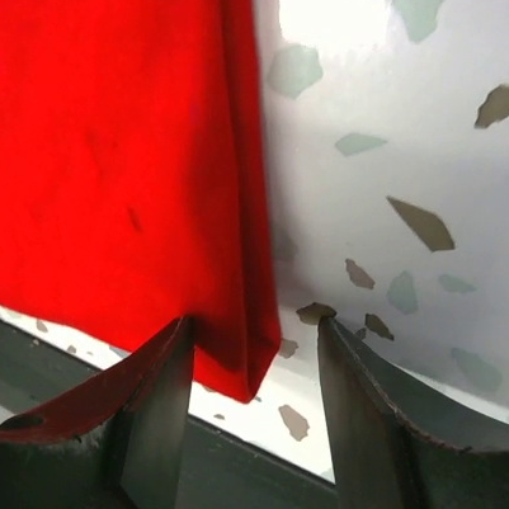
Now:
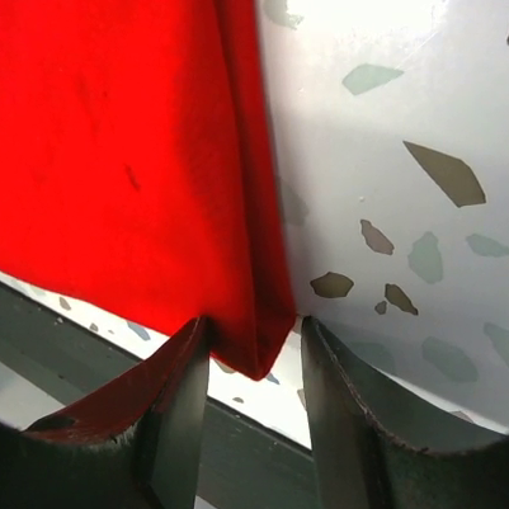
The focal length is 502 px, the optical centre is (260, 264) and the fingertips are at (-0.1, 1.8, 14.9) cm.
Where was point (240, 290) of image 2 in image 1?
[233, 311]
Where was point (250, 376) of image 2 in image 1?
[237, 391]
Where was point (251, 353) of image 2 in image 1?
[241, 367]
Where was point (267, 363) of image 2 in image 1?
[253, 382]
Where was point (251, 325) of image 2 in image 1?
[242, 342]
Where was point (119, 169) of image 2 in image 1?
[120, 212]
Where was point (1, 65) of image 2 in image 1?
[8, 110]
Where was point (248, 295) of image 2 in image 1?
[240, 315]
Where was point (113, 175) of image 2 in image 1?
[116, 215]
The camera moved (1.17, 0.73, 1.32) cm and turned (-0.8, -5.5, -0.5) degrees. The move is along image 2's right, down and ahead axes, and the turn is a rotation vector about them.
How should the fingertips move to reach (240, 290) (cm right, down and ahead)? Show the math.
Match in image 1: (233, 311)
Lens distortion: small
Without the rotation = (233, 311) rotated by (0.8, 5.5, 0.5) degrees = (281, 304)
Disparity in x = 281 - 240 = 41 px
Pixels from centre = 281 - 260 = 21 px
Depth = (focal length * move right - pixels from centre * move ahead) / disparity = (502 * 1.17 - 21 * 1.32) / 41 = (587.34 - 27.72) / 41 = 559.62 / 41 = 13.6 cm
Right of the camera = (x - centre x) * depth / focal length = (240 - 260) * 13.6 / 502 = -0.5 cm
Down from the camera = (y - centre y) * depth / focal length = (290 - 264) * 13.6 / 502 = 0.7 cm
From the fingertips = (right, down, depth) - fingertips = (-0.5, 0.7, 13.6) - (-0.1, 1.8, 14.9) = (-0.4, -1.1, -1.3) cm
If I closed now, would that point be between the fingertips? maybe
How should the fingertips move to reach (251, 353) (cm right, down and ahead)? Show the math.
Match in image 1: (241, 367)
Lens distortion: small
Without the rotation = (241, 367) rotated by (0.8, 5.5, 0.5) degrees = (288, 360)
Disparity in x = 288 - 251 = 37 px
Pixels from centre = 288 - 260 = 28 px
Depth = (focal length * move right - pixels from centre * move ahead) / disparity = (502 * 1.17 - 28 * 1.32) / 37 = (587.34 - 36.96) / 37 = 550.38 / 37 = 14.9 cm
Right of the camera = (x - centre x) * depth / focal length = (251 - 260) * 14.9 / 502 = -0.3 cm
Down from the camera = (y - centre y) * depth / focal length = (353 - 264) * 14.9 / 502 = 2.6 cm
From the fingertips = (right, down, depth) - fingertips = (-0.3, 2.6, 14.9) - (-0.1, 1.8, 14.9) = (-0.2, 0.8, 0.0) cm
If I closed now, would that point be between the fingertips? yes
